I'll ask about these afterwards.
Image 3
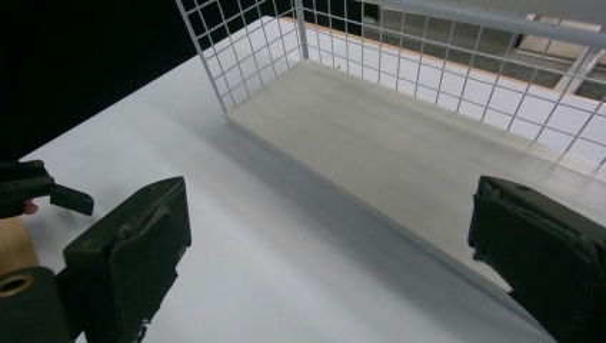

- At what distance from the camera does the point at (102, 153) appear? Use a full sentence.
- The depth at the point at (102, 153) is 40.8 cm.
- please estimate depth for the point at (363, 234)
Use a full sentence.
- The z-distance from the camera to the point at (363, 234) is 27.5 cm.
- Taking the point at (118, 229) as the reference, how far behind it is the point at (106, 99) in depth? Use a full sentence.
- The range offset of the point at (106, 99) beyond the point at (118, 229) is 69.3 cm.
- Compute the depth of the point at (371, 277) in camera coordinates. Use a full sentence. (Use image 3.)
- The point at (371, 277) has a depth from the camera of 25.0 cm.
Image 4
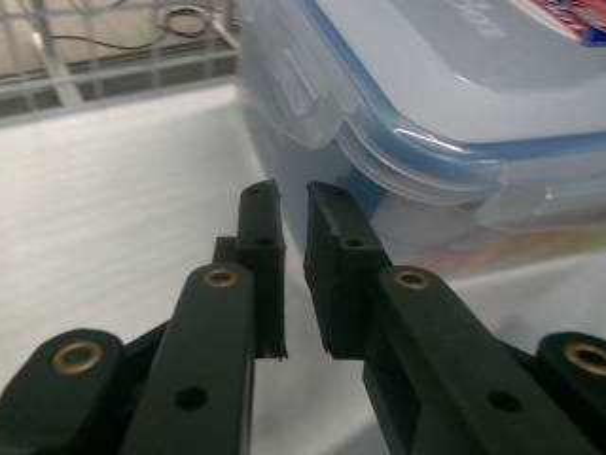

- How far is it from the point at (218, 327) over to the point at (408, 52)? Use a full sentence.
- The point at (408, 52) lies at a distance from the point at (218, 327) of about 14.0 cm.
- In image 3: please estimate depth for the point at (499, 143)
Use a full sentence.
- Measured from the camera, the point at (499, 143) is 29.6 cm away.
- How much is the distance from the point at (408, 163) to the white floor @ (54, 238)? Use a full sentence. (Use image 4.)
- The segment joining the point at (408, 163) and the white floor @ (54, 238) has a length of 31.7 cm.
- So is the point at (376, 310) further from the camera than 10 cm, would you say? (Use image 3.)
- Yes
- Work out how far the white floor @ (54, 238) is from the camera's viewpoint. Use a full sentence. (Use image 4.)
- The range from the camera to the white floor @ (54, 238) is 32.4 cm.
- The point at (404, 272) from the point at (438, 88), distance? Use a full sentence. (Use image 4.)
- In the real scene, the point at (404, 272) and the point at (438, 88) are separated by 8.4 cm, point to point.
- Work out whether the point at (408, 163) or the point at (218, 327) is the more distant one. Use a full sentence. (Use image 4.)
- Of the point at (408, 163) and the point at (218, 327), the one with the larger depth is the point at (408, 163).
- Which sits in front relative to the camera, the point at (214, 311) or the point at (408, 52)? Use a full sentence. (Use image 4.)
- Between the point at (214, 311) and the point at (408, 52), the one that comes first in depth is the point at (214, 311).
